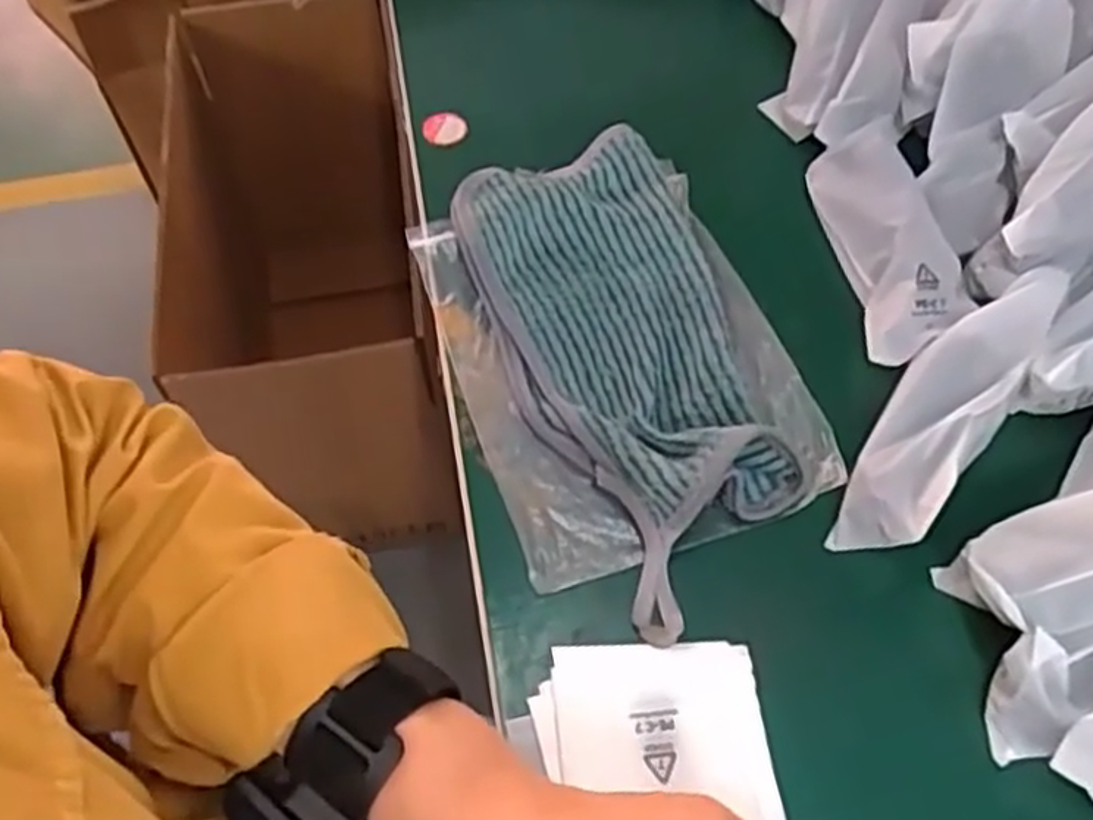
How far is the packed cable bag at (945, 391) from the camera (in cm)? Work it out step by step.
Endpoints: (1050, 266), (843, 551)
Physical span ≈ 15.1 cm
Apparent span = sqrt((1050 - 843)^2 + (551 - 266)^2) = 352 px
Focal length ≈ 980 px
Distance from the camera = focal length * physical span / apparent span = 980 * 15.1 / 352 = 42.0 cm
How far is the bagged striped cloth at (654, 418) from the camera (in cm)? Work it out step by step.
Endpoints: (432, 221), (677, 640)
Physical span ≈ 22.3 cm
Apparent span = sqrt((677 - 432)^2 + (640 - 221)^2) = 485 px
Distance from the camera = focal length * physical span / apparent span = 980 * 22.3 / 485 = 45.1 cm
